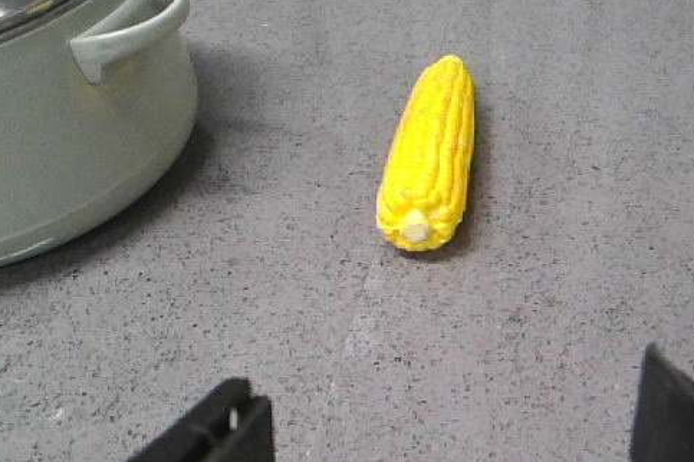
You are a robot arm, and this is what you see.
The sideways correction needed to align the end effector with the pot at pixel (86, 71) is 178 mm to the left.
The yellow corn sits 262 mm from the gripper's fingertips.
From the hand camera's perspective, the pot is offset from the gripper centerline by 21 mm up.
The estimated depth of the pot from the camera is 354 mm.
